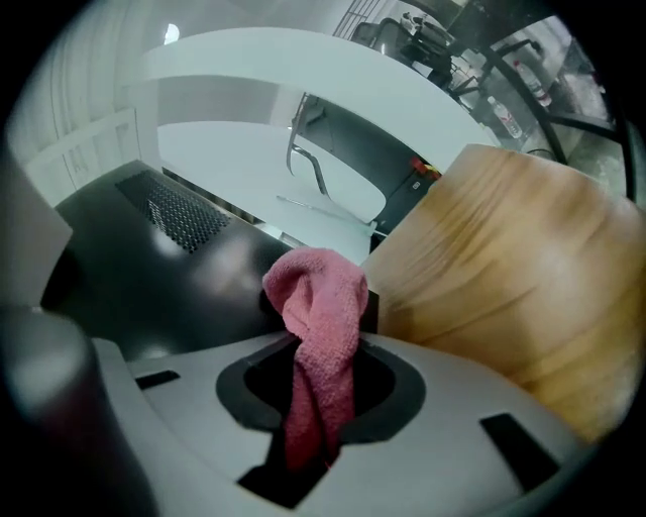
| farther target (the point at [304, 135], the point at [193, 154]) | point at [193, 154] |
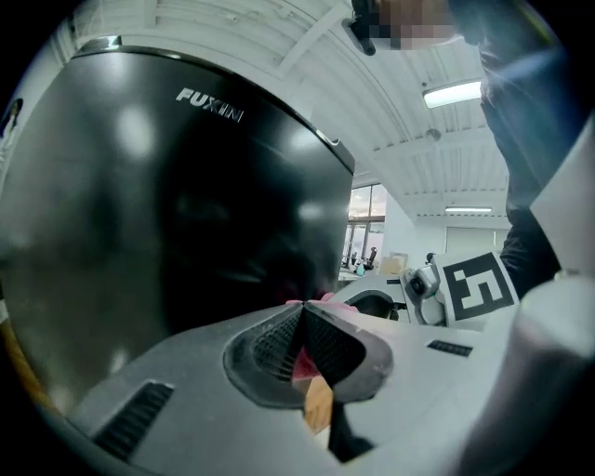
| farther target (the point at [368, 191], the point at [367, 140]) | point at [368, 191] |
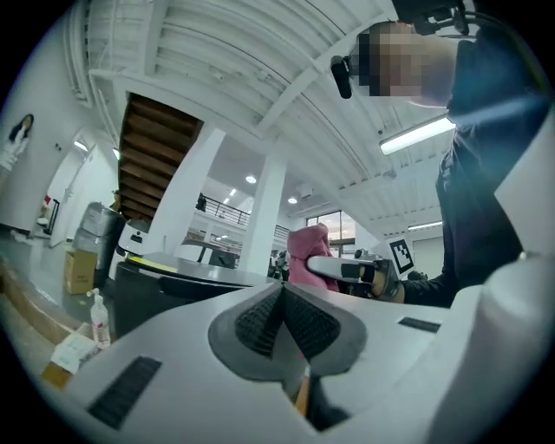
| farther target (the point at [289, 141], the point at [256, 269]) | point at [289, 141] |
